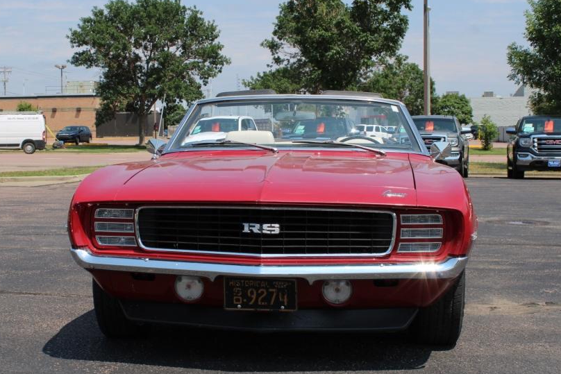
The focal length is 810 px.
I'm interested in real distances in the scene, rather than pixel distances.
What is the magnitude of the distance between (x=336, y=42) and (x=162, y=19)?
79.3 feet

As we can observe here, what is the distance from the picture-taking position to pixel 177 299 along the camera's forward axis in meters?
4.04

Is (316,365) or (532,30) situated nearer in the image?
(316,365)

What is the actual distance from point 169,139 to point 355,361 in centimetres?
227

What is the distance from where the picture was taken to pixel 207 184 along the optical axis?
159 inches

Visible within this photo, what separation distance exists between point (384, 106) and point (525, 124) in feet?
56.3

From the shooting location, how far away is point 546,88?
2671 centimetres

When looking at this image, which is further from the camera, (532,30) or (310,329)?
(532,30)

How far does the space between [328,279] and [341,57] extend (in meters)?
29.5

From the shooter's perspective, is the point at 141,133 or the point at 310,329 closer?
the point at 310,329

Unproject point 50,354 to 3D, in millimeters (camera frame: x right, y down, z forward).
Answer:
(-1256, 917, 4360)

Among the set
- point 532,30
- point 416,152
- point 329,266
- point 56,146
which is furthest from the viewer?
point 56,146

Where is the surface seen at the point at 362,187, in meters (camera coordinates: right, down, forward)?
(0.40, 0.00, 3.96)

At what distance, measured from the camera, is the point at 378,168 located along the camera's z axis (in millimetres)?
4479

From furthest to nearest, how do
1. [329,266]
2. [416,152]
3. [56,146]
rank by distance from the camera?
[56,146] → [416,152] → [329,266]

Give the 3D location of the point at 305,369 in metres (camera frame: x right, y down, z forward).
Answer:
(0.13, 0.93, 4.12)

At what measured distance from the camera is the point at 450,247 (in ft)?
13.0

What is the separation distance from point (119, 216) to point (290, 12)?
98.2 feet

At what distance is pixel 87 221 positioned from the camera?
4.16 metres

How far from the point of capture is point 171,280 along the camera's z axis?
401 cm

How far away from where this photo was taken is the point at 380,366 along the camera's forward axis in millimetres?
4203

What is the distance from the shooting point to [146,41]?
5352cm

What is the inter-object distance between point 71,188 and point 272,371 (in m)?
13.9
